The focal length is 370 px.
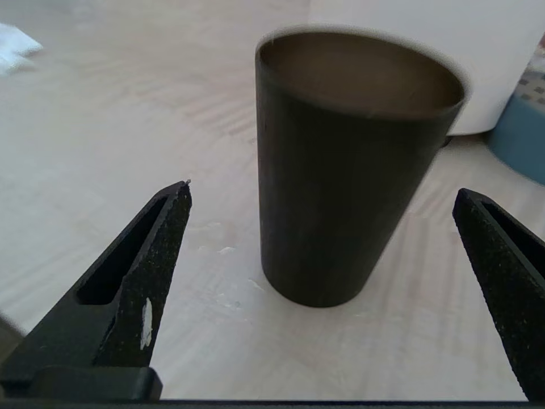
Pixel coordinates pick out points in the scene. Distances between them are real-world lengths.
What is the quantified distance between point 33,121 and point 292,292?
10.97 inches

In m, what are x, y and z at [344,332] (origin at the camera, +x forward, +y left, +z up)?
(0.187, -0.037, -0.065)

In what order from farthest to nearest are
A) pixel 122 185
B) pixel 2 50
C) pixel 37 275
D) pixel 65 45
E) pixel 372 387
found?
pixel 65 45
pixel 2 50
pixel 122 185
pixel 37 275
pixel 372 387

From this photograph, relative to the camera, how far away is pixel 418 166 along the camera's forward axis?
14.3 centimetres

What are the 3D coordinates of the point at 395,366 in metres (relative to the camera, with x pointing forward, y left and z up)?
(0.174, -0.059, -0.078)

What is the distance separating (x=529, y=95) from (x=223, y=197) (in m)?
0.28

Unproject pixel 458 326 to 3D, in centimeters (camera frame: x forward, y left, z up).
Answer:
(19.3, -10.0, -6.6)

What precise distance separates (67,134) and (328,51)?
24.4 centimetres

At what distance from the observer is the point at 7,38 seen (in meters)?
0.39

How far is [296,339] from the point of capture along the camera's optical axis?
0.599 feet

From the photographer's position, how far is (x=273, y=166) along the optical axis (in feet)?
0.51

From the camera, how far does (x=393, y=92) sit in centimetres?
16.2

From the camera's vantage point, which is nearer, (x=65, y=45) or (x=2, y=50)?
(x=2, y=50)

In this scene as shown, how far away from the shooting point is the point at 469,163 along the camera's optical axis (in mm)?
317

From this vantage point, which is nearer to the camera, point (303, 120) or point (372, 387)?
point (303, 120)

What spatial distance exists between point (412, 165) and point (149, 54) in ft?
1.37

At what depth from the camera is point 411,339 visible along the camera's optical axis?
185 mm

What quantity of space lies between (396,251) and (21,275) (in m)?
0.21

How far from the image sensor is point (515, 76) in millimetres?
298

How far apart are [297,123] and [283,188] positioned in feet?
0.11

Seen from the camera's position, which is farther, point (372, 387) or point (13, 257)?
point (13, 257)

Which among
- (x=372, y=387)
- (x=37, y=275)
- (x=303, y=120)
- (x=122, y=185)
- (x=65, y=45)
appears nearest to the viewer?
(x=303, y=120)

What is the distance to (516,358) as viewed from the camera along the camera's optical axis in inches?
3.52
